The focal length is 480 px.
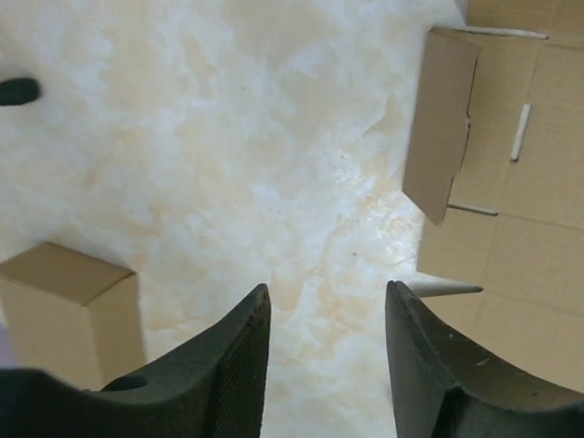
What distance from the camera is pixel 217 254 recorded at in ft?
1.164

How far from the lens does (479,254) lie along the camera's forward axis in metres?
0.273

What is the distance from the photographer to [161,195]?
353mm

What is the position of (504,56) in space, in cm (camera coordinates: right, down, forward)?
(10.3, -7.9, 22.7)

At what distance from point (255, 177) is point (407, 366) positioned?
0.226 meters

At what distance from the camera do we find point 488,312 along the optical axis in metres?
0.286

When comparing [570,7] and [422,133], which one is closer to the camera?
[570,7]

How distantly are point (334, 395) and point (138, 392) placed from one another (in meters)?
0.324

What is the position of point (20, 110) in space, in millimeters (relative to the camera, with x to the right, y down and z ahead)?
(-201, -81, 375)

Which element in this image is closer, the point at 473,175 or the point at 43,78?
the point at 473,175

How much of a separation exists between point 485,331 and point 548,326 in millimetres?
37

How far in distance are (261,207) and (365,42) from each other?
0.409 feet

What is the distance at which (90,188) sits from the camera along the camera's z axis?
38.0 centimetres

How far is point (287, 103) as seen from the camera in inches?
11.19

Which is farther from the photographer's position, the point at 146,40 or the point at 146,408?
the point at 146,40

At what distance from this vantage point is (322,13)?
0.255 metres

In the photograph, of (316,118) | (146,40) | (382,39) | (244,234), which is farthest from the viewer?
(244,234)

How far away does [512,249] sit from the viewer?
0.864 feet

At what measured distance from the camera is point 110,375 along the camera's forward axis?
402 millimetres

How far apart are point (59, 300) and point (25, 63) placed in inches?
6.72

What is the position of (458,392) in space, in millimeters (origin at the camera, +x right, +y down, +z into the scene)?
(25, 26, 70)

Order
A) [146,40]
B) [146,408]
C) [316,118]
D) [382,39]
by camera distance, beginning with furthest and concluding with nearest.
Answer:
1. [146,40]
2. [316,118]
3. [382,39]
4. [146,408]

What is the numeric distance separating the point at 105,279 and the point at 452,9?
309mm
